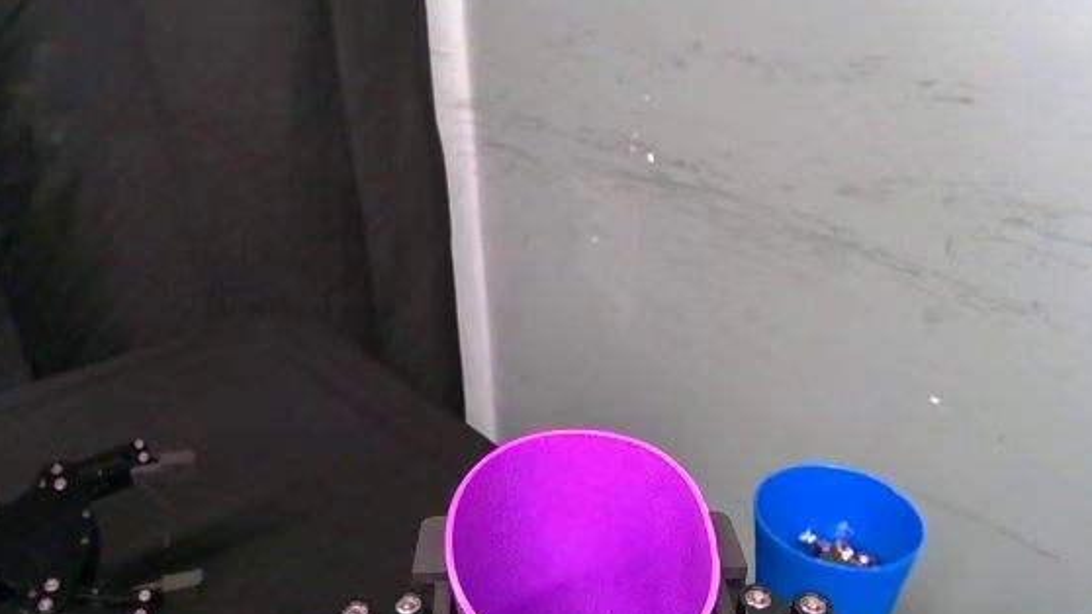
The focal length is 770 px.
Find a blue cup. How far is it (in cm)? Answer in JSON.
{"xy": [830, 501], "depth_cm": 33.4}
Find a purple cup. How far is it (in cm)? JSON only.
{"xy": [584, 570], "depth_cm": 17.3}
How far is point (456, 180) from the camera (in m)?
1.061
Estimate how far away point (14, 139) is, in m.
0.726
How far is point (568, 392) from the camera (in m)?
1.039
